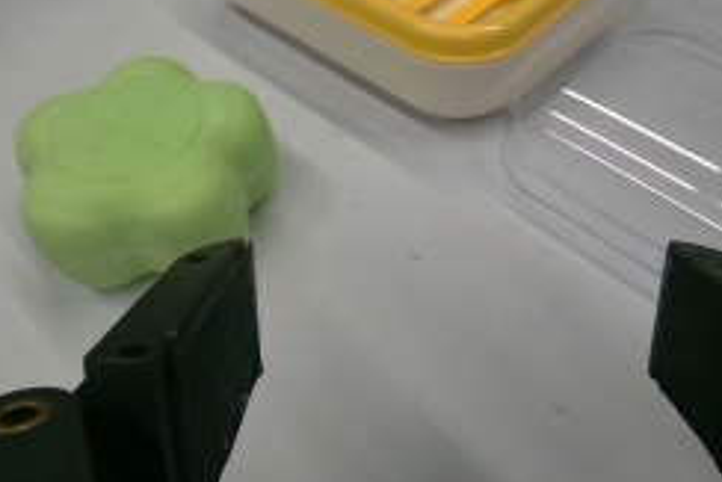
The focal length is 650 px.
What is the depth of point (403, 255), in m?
0.174
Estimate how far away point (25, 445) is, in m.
0.061
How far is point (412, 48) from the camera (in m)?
0.178
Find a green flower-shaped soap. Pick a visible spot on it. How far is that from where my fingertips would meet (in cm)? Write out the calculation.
Where the fingertips would meet: pixel (452, 297), depth ≈ 11.2 cm
Green flower-shaped soap: pixel (146, 149), depth ≈ 15.3 cm
Forward = object depth − fingertip depth = 15.3 − 11.2 = 4.1 cm
Right of the fingertips ≈ -6.9 cm
Down from the fingertips ≈ -3.3 cm
Total distance = √(forward² + right² + down²) = √(4.1² + (-6.9)² + (-3.3)²) = 8.7 cm
